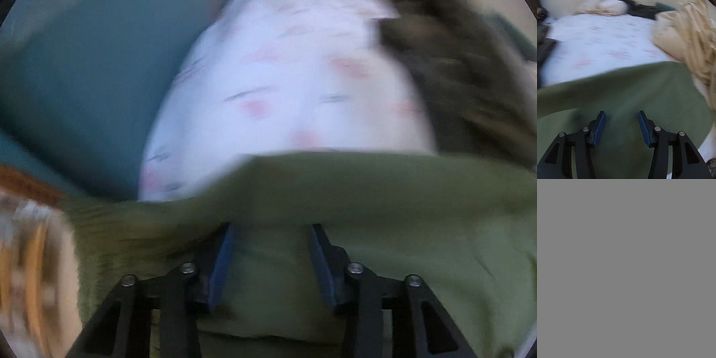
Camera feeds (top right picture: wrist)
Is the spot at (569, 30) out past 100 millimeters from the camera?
yes
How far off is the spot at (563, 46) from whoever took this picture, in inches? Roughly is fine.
I'd estimate 8 inches.
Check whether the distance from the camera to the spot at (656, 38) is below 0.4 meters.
yes
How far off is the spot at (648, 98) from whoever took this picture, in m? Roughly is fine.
Maybe 0.14 meters.
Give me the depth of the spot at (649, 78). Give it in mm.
It's 163 millimeters away.
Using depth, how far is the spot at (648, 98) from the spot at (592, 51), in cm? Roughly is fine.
Around 18 centimeters.
